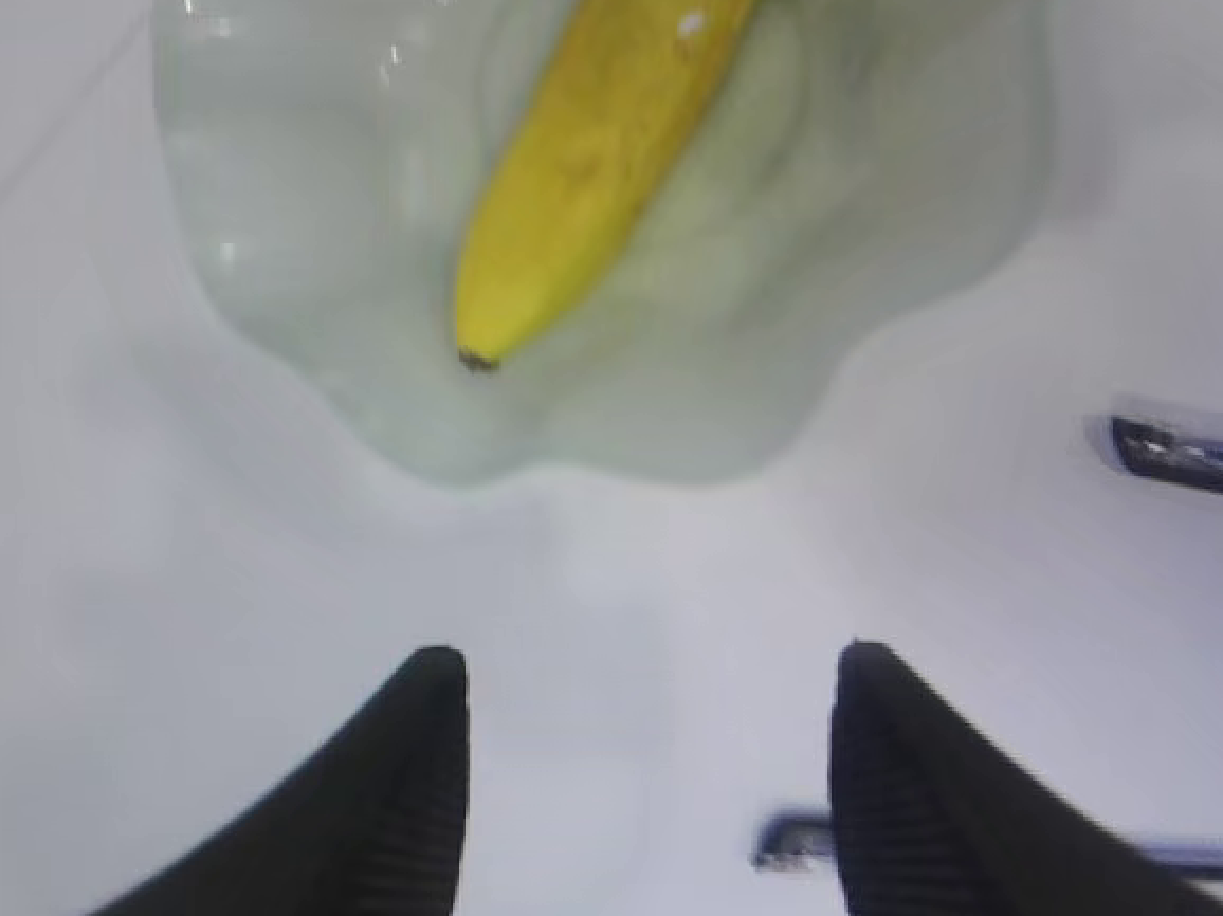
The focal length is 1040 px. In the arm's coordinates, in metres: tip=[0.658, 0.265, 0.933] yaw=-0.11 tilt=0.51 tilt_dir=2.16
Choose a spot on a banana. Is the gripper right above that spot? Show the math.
Banana: pixel (633, 77)
Where the gripper would land: (840, 581)
Gap right in the image: about -0.041 m
Gap up in the image: about 0.117 m
Image right, in the arm's axes = (cos(yaw), sin(yaw)) = (cos(-0.11), sin(-0.11)) = (0.994, -0.110)
Image up, in the arm's axes = (-sin(yaw), cos(yaw)) = (0.110, 0.994)
Move = gap right * image right + gap up * image up = -0.041 * (0.994, -0.110) + 0.117 * (0.110, 0.994) = (-0.028, 0.121) m
Target = tip + move = (0.658, 0.265) + (-0.028, 0.121) = (0.630, 0.386) m
Length of the move = sqrt((-0.028)^2 + 0.121^2) = 0.124 m
Lined up (within 0.02 m)? 0.124 >= 0.02, so no
